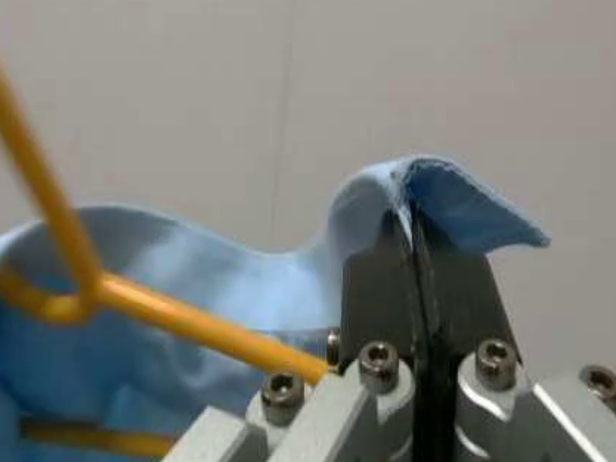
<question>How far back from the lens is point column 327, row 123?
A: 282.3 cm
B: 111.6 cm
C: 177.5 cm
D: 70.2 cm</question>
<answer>D</answer>
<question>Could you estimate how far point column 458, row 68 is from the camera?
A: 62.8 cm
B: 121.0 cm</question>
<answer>A</answer>
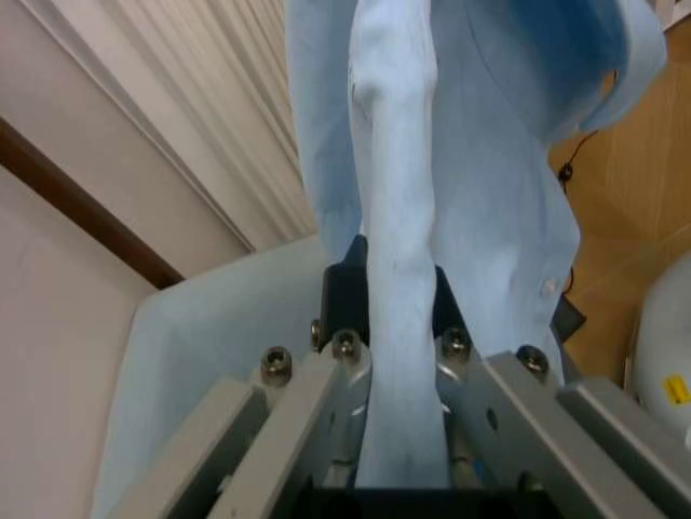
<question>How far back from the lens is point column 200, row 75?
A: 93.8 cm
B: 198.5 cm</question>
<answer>A</answer>
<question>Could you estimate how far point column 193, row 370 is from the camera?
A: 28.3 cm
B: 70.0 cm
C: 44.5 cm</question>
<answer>B</answer>
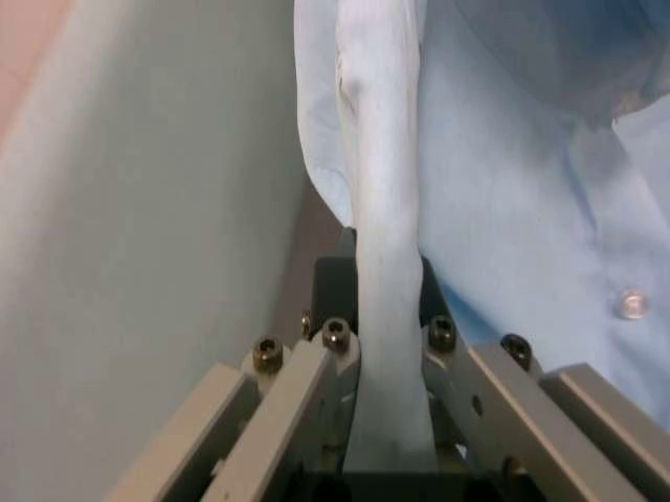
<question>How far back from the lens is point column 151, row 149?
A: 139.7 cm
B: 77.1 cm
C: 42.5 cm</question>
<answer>C</answer>
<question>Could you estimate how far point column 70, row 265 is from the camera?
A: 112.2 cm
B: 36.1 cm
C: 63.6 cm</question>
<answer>B</answer>
